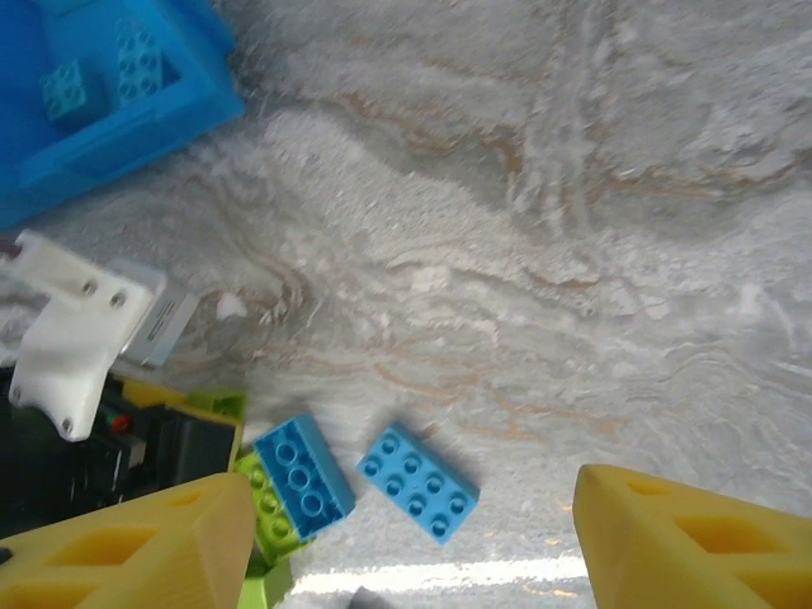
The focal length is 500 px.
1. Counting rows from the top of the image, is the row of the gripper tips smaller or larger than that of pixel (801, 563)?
The row number is smaller for the gripper tips.
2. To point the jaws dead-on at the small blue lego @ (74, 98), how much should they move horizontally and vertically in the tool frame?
It's 0.223m left and 0.057m up in the gripper's frame.
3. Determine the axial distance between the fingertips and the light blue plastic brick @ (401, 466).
Estimated 0.140m.
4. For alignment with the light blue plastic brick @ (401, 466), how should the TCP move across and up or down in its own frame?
Shift 0.004m left and 0.125m down.
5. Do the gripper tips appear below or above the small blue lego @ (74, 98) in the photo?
In the photo, the gripper tips are below the small blue lego @ (74, 98).
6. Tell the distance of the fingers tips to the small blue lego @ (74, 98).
0.369m from the fingertips.
